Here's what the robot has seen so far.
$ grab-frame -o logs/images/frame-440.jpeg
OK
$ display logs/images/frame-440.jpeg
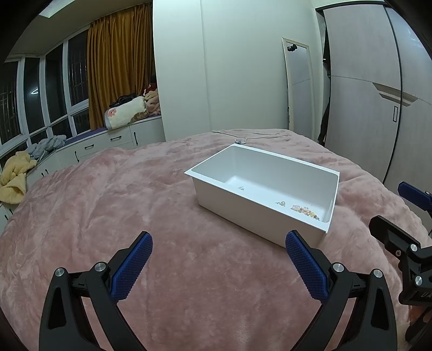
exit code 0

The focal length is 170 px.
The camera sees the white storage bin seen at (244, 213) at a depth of 29.7 centimetres.
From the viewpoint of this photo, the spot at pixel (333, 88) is 126.3 centimetres away.
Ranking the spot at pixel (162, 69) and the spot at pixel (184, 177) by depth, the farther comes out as the spot at pixel (162, 69).
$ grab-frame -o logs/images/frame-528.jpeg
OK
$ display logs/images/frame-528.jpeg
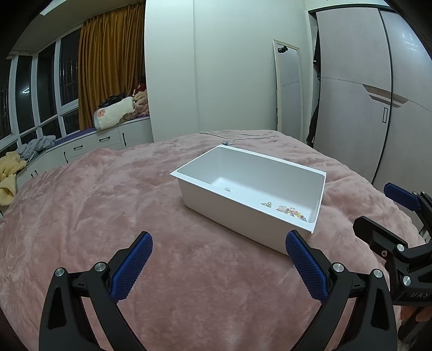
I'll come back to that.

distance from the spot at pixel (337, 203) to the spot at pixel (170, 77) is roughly 129.8 centimetres
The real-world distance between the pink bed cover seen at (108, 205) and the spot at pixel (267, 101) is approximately 160.3 centimetres.
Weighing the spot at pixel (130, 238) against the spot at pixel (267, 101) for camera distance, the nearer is the spot at pixel (130, 238).
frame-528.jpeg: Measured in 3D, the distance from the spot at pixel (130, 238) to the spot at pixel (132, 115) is 146.5 centimetres.
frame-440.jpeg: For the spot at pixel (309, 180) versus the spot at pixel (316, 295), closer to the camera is the spot at pixel (316, 295).
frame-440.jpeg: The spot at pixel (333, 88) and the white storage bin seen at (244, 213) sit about 193.3 centimetres from each other.
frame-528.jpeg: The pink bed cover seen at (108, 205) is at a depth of 36.0 centimetres.
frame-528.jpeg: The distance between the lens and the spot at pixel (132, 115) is 134.8 centimetres.
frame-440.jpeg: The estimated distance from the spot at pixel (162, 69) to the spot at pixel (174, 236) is 122.8 centimetres.
